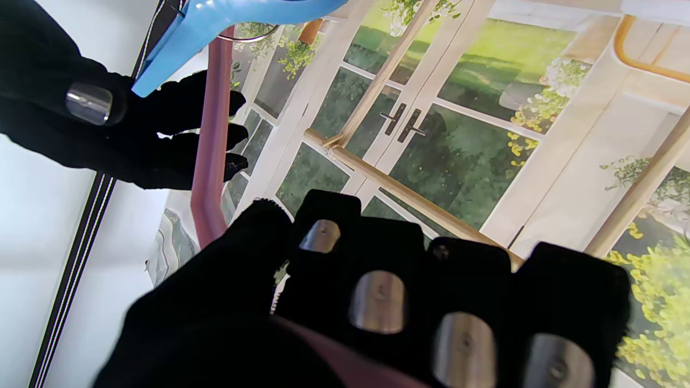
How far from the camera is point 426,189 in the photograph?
54.1 centimetres

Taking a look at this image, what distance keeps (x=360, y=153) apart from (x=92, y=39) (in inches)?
35.01

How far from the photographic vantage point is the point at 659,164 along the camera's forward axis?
238mm

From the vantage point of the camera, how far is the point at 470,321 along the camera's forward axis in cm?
6.0

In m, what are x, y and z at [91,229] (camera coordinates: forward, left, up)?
(1.052, 0.943, -0.125)

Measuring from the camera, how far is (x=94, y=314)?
118.9 centimetres

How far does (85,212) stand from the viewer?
103.3 centimetres

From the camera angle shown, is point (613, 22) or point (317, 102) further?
point (317, 102)

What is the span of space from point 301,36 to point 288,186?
45.1 cm

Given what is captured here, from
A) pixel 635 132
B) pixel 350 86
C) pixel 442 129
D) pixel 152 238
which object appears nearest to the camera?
pixel 635 132

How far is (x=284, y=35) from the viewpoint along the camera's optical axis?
90.6 cm

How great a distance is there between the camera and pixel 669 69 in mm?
380

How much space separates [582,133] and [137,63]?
47.52 inches

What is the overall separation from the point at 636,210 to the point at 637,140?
0.210m

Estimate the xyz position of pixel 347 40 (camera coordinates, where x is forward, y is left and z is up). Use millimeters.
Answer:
(769, 14, 406)

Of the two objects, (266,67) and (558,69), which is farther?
(266,67)

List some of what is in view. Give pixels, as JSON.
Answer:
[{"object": "peg", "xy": [215, 19]}]

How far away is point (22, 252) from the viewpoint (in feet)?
3.199
